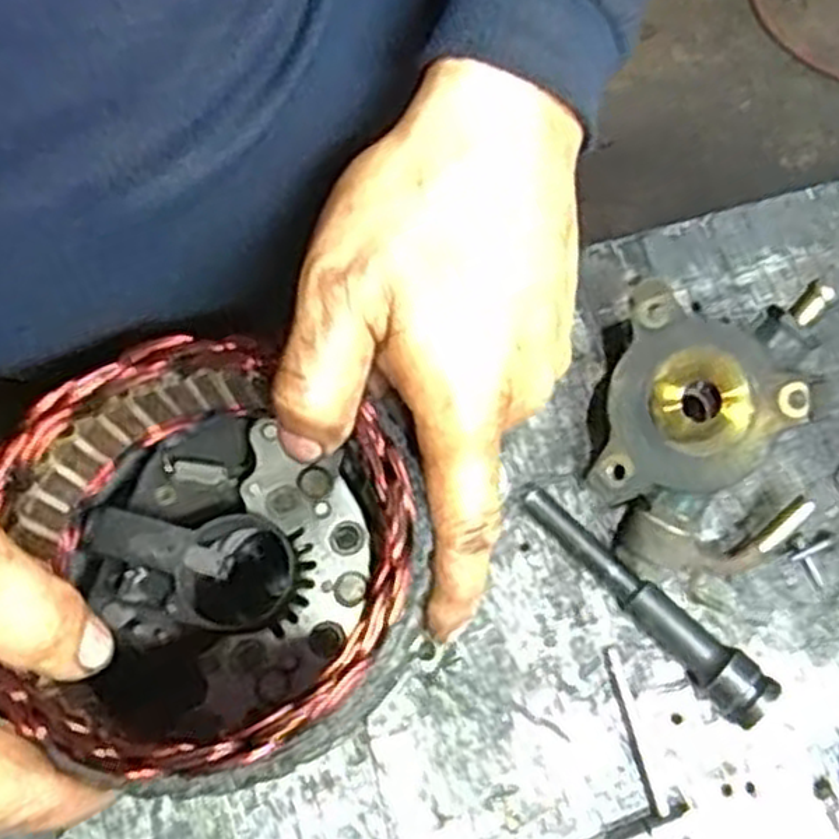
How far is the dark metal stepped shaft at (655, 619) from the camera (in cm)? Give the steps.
Endpoints: (525, 494), (763, 713)
Real size ~ 13.5 cm
Size in pixels = sqrt((763 - 525)**2 + (713 - 494)**2) = 323 px
Focal length ~ 970 px
Depth = focal length * real size / size in pixels = 970 * 13.5 / 323 = 40.5 cm
